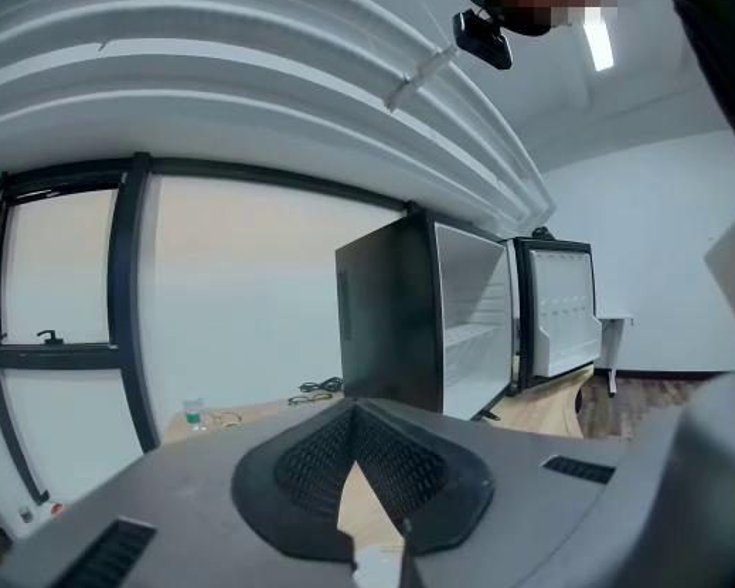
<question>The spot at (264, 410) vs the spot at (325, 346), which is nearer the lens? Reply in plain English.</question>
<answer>Pretty sure it's the spot at (264, 410).</answer>
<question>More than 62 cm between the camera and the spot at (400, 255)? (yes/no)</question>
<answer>No</answer>
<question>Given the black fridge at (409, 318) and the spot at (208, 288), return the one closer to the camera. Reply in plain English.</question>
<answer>It looks like the black fridge at (409, 318) is nearer.</answer>
